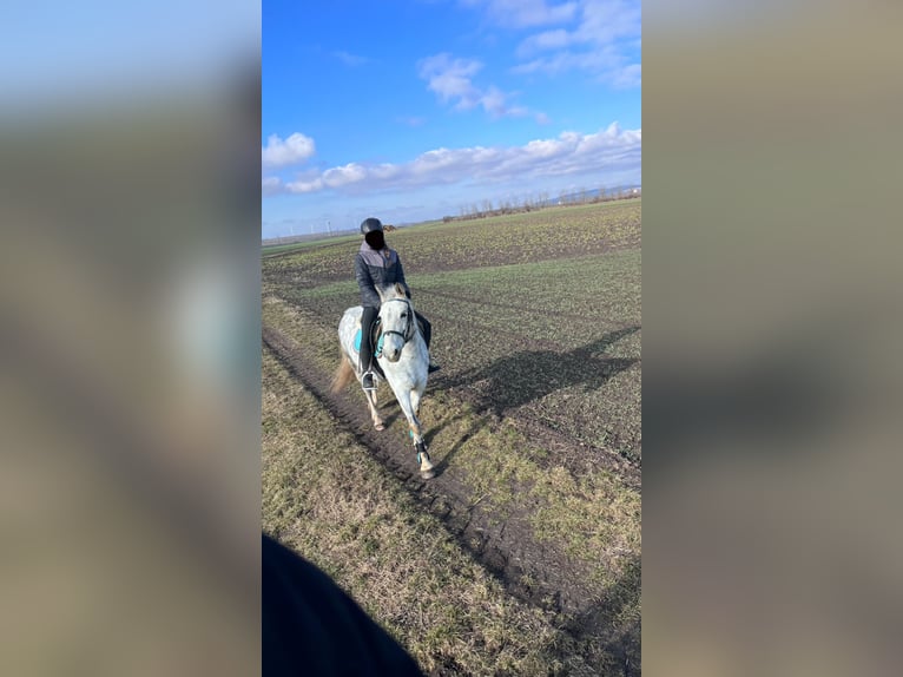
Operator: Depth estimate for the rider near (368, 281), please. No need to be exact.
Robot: Around 491 cm
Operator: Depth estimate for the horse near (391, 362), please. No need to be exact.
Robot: Around 471 cm
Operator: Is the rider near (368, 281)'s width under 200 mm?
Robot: No
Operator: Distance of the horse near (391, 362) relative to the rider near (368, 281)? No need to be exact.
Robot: Around 78 cm
